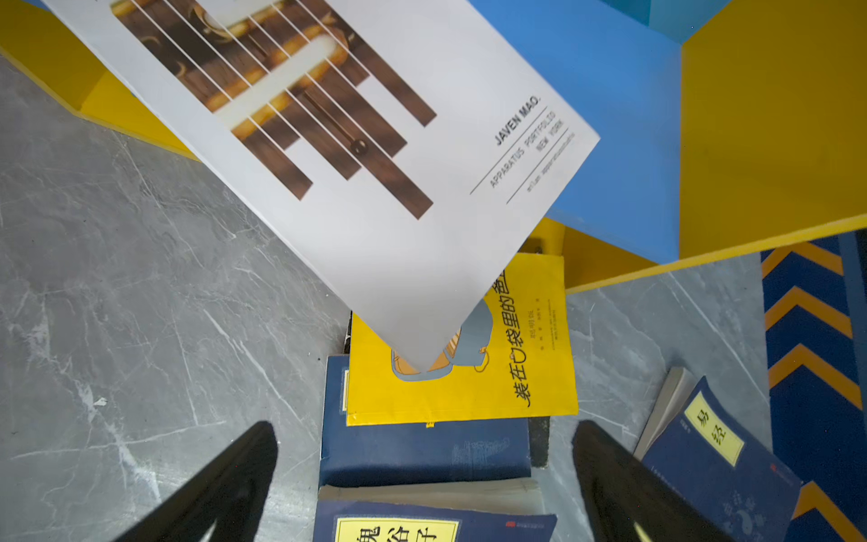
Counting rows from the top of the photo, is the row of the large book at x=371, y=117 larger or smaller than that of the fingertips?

smaller

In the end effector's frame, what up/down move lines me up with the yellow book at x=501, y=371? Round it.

12 cm down

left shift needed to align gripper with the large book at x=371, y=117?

yep

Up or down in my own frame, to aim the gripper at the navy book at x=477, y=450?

down

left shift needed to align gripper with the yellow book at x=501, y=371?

nope

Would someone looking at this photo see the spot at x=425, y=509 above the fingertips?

nope

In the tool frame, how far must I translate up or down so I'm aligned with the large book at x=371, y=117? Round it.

8 cm up

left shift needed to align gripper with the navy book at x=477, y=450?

nope

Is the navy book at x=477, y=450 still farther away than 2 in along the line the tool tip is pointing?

yep

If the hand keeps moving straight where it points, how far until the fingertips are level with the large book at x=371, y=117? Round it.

11 cm

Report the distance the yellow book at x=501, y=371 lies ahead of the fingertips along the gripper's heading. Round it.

14 cm

